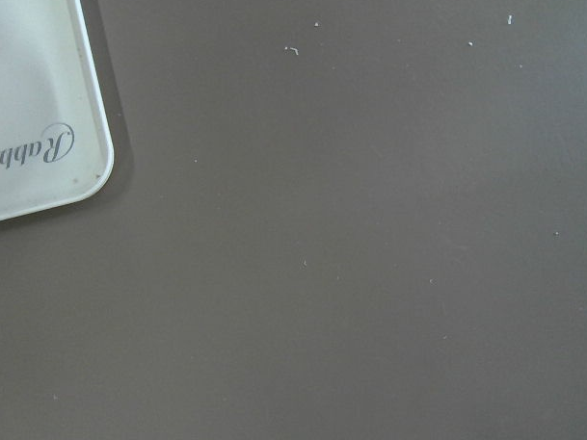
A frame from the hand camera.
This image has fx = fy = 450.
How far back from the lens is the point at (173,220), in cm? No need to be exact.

I'd estimate 34cm.

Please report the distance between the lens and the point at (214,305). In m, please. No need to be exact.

Around 0.33m.

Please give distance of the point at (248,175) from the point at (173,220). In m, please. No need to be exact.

roughly 0.07m

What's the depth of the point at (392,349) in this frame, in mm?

Roughly 333mm from the viewpoint.

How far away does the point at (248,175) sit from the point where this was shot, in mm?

338mm, roughly.

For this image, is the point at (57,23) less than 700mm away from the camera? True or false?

True.

